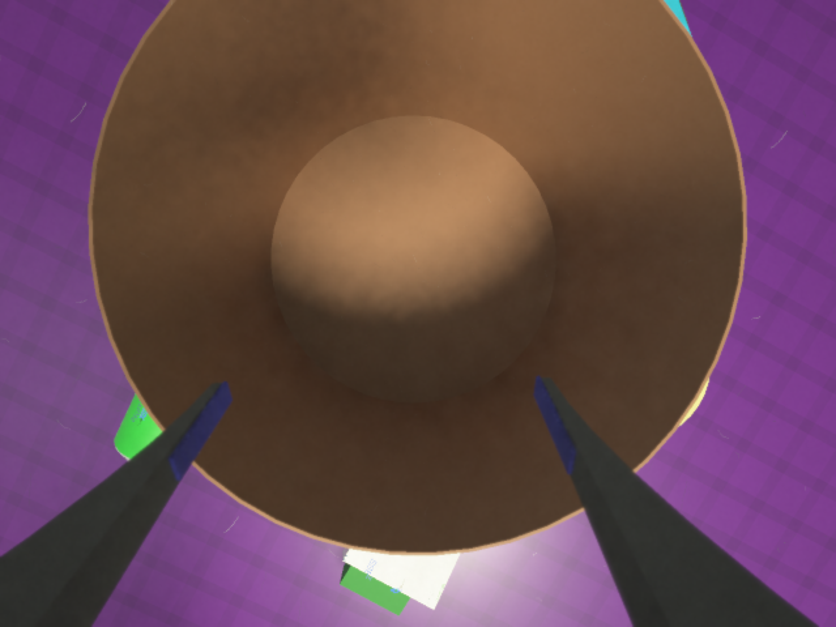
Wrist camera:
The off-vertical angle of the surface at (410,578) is 73°.
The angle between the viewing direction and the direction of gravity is 5°.
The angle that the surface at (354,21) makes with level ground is 89°.
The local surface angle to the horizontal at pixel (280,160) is 87°.
